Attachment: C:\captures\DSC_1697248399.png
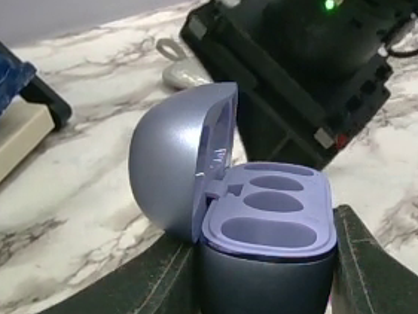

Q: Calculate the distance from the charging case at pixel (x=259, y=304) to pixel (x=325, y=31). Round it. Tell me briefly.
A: Roughly 17 centimetres.
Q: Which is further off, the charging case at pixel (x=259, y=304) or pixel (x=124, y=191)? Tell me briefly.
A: Pixel (x=124, y=191) is the farther one.
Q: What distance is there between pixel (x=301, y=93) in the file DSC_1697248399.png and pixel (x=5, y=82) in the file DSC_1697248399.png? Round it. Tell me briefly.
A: Straight line: 29 centimetres.
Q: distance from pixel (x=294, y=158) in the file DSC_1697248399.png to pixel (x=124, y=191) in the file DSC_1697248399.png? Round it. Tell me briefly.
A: Around 23 centimetres.
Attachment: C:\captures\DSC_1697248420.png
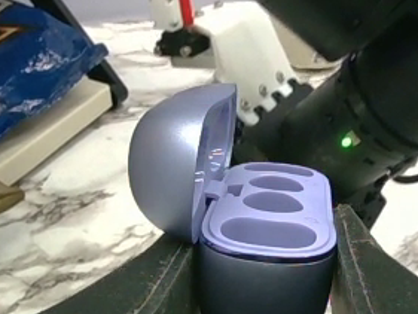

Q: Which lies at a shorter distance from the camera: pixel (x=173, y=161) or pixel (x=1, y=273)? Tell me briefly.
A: Pixel (x=173, y=161), it seems.
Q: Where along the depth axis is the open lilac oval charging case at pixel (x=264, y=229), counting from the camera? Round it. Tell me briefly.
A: It's roughly 11 centimetres from the lens.
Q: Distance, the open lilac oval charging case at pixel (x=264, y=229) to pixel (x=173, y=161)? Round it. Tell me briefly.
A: Approximately 2 centimetres.
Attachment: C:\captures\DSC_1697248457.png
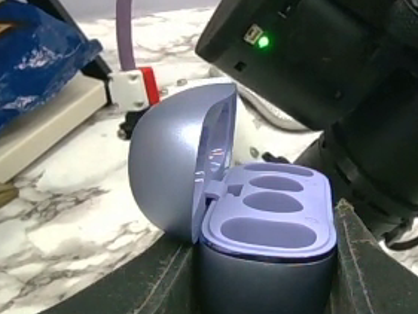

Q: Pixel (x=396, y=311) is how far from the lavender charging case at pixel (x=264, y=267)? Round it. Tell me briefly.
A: About 3 centimetres apart.
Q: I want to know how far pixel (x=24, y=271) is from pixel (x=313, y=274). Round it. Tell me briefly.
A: Roughly 36 centimetres.
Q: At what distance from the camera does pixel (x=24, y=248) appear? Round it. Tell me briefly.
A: 43 centimetres or so.
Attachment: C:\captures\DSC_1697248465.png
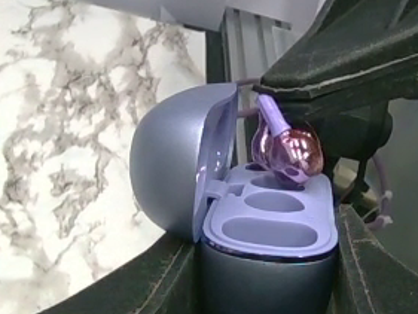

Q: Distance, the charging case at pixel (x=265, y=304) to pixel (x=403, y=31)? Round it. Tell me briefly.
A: They're about 8 centimetres apart.
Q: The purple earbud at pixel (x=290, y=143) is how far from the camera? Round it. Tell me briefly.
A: It's about 14 centimetres away.
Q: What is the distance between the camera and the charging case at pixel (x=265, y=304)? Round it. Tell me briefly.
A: The charging case at pixel (x=265, y=304) sits about 11 centimetres away.
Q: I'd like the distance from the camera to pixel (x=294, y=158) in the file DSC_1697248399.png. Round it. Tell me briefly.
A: Roughly 30 centimetres.
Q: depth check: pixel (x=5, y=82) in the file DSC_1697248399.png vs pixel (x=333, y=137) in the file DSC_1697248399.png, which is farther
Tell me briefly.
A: That would be pixel (x=5, y=82) in the file DSC_1697248399.png.
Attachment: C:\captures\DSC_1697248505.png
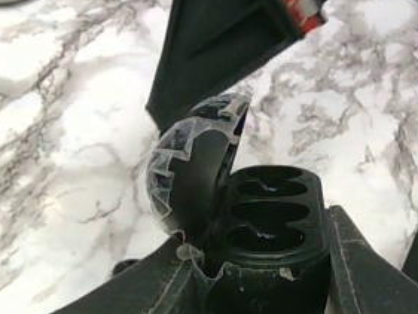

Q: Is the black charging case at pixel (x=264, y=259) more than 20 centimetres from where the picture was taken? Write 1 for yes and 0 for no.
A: 0
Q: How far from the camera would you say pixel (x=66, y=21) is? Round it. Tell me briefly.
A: Estimated at 52 centimetres.
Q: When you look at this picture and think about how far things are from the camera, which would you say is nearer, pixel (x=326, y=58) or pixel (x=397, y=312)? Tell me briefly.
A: Pixel (x=397, y=312) is the nearer one.
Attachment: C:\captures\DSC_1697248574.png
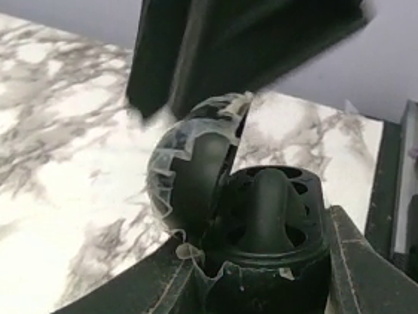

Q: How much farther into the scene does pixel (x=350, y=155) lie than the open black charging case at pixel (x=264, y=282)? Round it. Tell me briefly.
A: 54 centimetres more distance.
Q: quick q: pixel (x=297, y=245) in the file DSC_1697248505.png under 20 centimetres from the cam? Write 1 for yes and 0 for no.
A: 1
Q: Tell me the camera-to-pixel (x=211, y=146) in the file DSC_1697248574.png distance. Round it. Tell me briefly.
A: Depth: 10 centimetres.
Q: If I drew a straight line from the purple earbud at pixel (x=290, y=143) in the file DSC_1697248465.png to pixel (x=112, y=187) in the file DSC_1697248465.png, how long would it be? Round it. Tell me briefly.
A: Roughly 39 centimetres in a straight line.
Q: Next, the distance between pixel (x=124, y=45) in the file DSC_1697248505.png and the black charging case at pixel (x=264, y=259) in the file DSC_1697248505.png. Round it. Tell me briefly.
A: About 43 centimetres apart.
